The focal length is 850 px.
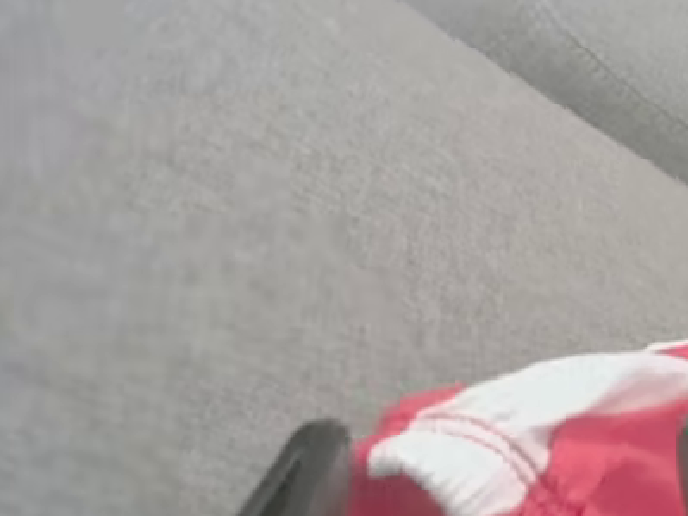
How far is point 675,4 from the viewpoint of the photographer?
1.743 ft

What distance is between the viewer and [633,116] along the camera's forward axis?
48.7cm

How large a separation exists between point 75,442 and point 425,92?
0.546ft

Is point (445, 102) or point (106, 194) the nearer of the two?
point (106, 194)

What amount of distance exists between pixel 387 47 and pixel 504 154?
51 millimetres

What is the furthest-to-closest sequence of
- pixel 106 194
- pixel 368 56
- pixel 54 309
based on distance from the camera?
pixel 368 56, pixel 106 194, pixel 54 309

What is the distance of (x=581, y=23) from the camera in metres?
0.489

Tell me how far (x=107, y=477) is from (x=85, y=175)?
0.067m

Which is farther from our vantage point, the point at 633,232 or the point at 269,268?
the point at 633,232

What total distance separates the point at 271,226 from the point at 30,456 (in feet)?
0.251

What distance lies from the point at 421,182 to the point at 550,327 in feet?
0.177

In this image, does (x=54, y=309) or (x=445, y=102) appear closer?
(x=54, y=309)

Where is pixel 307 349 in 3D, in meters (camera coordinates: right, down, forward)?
(-0.007, 0.020, 0.183)

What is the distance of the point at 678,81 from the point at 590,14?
66 mm

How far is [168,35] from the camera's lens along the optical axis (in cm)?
22.9

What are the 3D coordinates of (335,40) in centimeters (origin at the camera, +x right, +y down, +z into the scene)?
(-0.1, -6.4, 26.7)

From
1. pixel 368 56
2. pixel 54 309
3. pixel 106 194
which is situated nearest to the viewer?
pixel 54 309

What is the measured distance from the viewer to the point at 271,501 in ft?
0.296

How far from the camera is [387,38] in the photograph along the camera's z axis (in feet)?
0.950

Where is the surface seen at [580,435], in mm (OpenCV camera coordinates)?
(40, 31, 140)

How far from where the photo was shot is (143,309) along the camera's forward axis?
0.565ft

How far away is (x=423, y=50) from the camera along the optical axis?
298 mm

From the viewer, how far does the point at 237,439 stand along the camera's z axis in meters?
0.162
